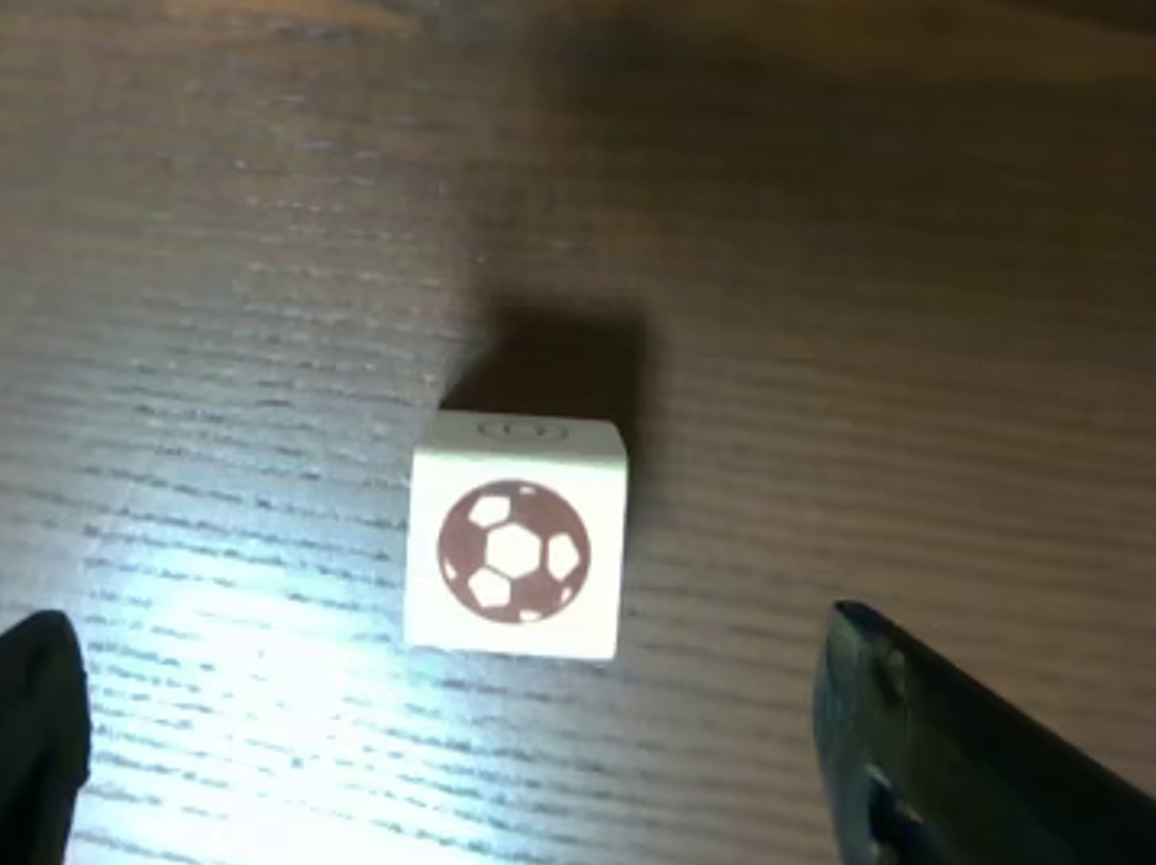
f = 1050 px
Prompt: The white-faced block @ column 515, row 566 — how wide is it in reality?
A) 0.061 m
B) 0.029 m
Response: B

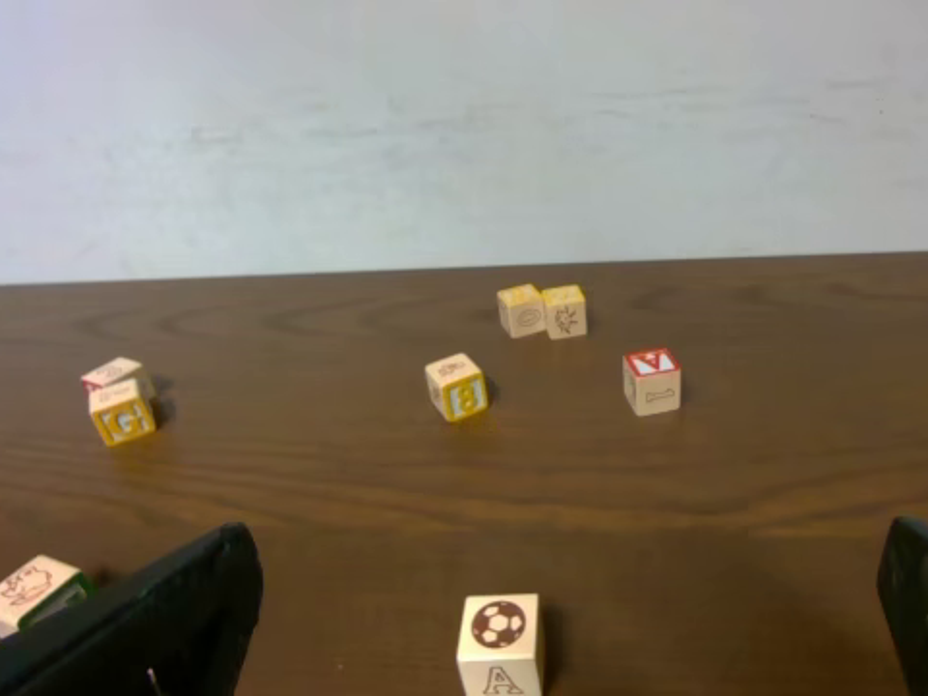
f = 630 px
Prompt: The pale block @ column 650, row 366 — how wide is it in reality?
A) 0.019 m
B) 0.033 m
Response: B

